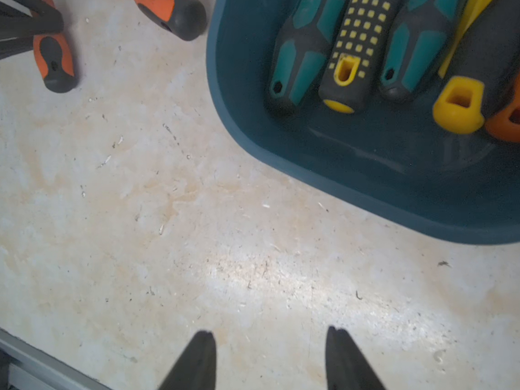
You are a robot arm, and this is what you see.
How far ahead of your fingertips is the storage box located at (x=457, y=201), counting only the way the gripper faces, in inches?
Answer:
2.3 inches
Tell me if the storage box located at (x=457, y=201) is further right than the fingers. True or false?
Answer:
true
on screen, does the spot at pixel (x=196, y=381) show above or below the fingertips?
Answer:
below
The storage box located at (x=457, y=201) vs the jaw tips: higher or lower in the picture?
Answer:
higher
